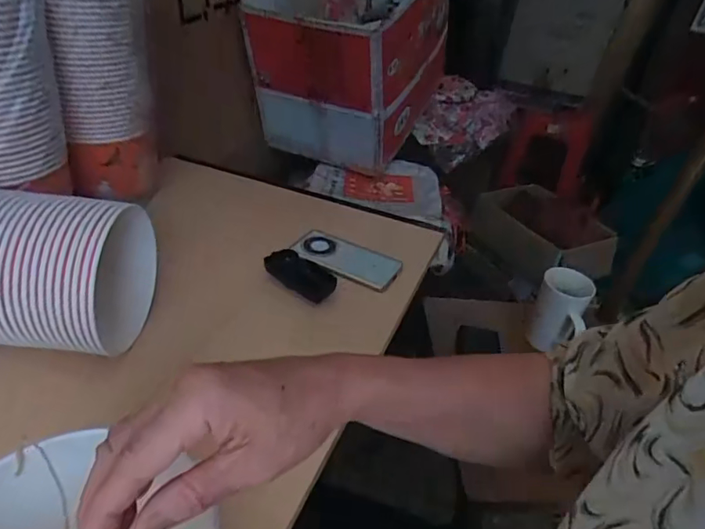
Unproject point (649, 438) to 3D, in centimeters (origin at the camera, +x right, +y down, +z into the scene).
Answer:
(15.1, 8.8, 25.5)

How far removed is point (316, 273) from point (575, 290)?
1.619 ft

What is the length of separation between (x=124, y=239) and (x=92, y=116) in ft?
0.87

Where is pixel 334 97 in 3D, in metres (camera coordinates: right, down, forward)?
(-0.047, -0.429, 1.274)

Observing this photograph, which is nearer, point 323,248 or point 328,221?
point 323,248

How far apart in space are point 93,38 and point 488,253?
4.102ft

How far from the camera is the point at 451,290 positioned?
1.62 m

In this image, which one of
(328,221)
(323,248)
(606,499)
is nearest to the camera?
(606,499)

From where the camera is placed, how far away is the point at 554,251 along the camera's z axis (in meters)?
1.60

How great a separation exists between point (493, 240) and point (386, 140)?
0.49 metres

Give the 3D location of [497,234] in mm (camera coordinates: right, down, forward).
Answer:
(460, -95, 1585)

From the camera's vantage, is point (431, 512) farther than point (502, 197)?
No

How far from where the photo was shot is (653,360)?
0.30 m

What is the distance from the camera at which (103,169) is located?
0.75m

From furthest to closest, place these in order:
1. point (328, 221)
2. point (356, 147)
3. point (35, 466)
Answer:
point (356, 147) > point (328, 221) > point (35, 466)

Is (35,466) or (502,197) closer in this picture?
(35,466)

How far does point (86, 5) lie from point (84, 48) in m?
0.05

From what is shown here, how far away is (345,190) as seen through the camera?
1.35 metres

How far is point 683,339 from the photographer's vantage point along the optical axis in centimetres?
28.9

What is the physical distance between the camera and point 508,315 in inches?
38.14

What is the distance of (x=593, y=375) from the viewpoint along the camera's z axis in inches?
13.15

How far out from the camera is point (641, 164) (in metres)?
2.50

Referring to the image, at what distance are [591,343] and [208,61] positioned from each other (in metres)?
1.08
